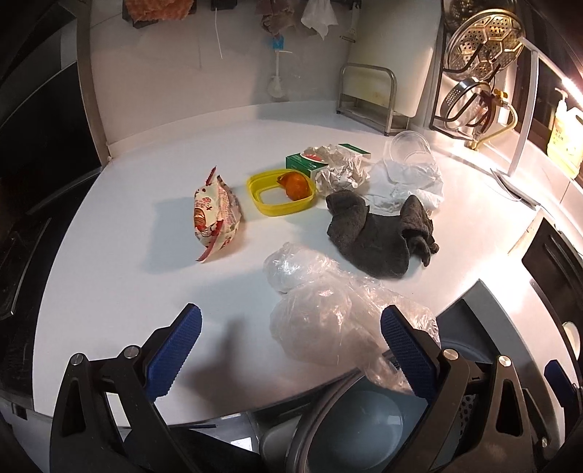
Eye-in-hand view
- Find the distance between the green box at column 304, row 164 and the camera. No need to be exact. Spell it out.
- Twenty-six centimetres
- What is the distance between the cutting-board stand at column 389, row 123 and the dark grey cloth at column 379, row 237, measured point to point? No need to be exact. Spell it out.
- Thirty-nine centimetres
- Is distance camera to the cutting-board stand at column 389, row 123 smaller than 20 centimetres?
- No
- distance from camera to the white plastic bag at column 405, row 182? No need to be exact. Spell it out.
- Twenty-four centimetres
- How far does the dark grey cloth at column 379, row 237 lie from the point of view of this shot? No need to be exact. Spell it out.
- Nineteen centimetres
